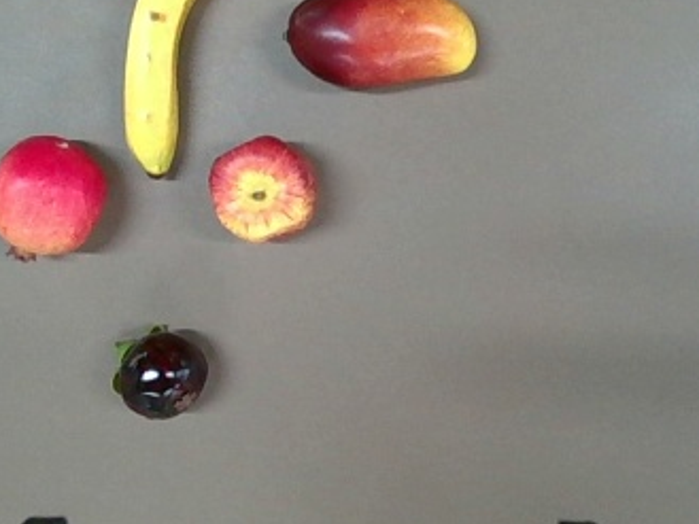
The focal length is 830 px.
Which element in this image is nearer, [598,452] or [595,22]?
[595,22]

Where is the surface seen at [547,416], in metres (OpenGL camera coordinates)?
(0.144, -0.113, -0.598)

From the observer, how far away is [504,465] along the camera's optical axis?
60.4cm

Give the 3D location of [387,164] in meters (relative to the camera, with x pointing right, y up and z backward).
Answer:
(0.027, 0.069, -0.580)

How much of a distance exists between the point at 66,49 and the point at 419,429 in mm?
371

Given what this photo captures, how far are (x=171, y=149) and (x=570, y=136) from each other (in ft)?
0.906

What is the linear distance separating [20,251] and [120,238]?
0.229ft

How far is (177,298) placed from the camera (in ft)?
1.971

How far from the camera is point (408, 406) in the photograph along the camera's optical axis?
0.602 metres

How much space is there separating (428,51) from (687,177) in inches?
8.09

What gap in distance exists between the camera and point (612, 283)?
0.582 m

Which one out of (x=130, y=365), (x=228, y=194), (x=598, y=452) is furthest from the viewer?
(x=598, y=452)

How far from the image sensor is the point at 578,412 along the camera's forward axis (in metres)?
0.596

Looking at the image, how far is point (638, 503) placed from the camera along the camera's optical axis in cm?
60.3

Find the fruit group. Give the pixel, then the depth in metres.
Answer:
(162, 376), 0.559 metres

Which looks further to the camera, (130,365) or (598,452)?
(598,452)

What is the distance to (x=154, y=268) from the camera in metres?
0.598

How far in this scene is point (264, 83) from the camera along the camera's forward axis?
57.7cm
